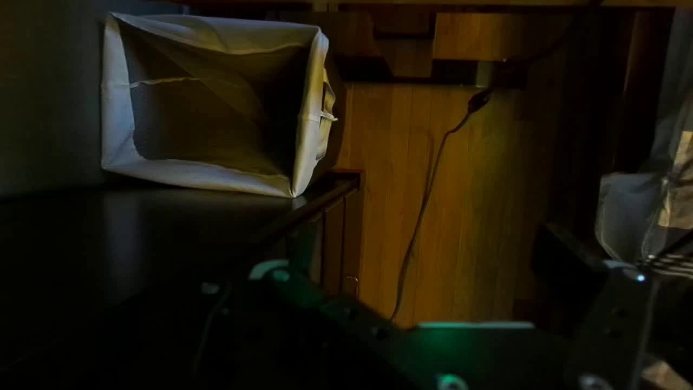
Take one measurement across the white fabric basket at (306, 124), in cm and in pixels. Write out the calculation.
Real span ≈ 47.6 cm
Edge pixels: (101, 96), (332, 113)
Span in pixels = √((332 − 101)² + (113 − 96)²) = 232 px
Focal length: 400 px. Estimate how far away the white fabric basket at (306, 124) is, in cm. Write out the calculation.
Distance from the camera = focal length × real span ÷ span in pixels = 400 × 47.6 ÷ 232 = 82.1 cm
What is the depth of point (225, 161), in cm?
93.9
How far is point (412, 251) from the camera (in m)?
1.333
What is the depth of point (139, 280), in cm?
33.9
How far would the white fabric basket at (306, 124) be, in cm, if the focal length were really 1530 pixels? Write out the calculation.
Distance from the camera = focal length × real span ÷ span in pixels = 1530 × 47.6 ÷ 232 = 313.9 cm
